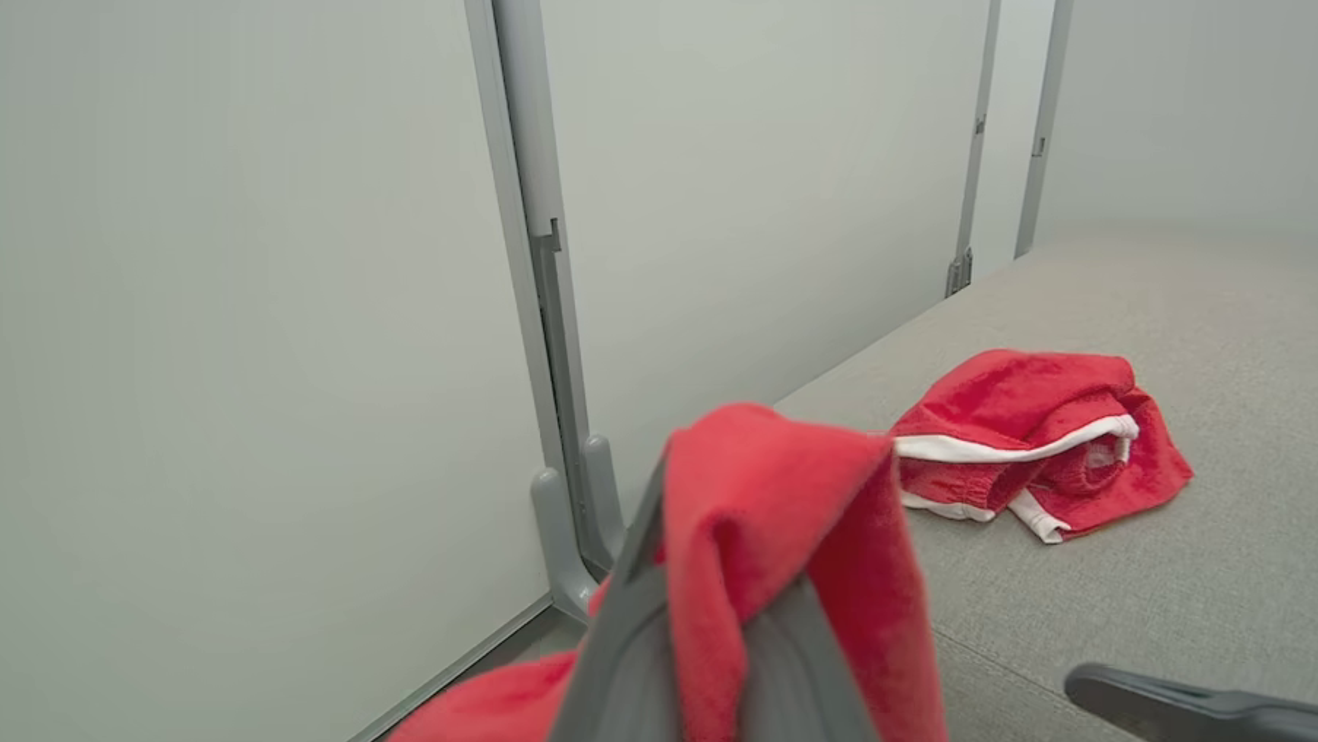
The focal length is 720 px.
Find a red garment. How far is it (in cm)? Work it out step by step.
Position in the image: (1035, 438)
Edge pixels: (996, 350), (1066, 536)
Apparent size = sqrt((1066 - 996)^2 + (536 - 350)^2) = 199 px
True size ≈ 13.8 cm
Distance from the camera = focal length * true size / apparent size = 720 * 13.8 / 199 = 49.9 cm
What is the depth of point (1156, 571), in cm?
42.9
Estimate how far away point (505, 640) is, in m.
0.881
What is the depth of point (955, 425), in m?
0.485
